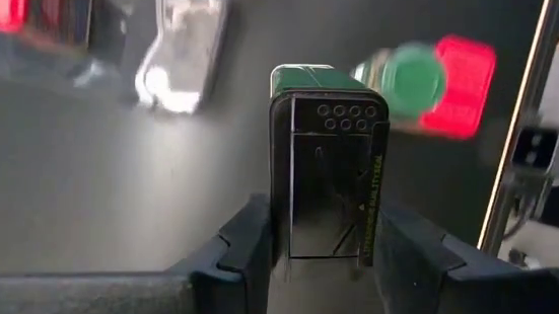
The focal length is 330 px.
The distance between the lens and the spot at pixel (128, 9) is 289mm.
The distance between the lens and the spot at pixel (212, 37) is 297mm.
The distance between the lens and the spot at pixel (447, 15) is 309mm.
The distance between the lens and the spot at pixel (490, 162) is 333mm.
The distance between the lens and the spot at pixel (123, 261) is 330mm.
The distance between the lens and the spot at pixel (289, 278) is 95mm.
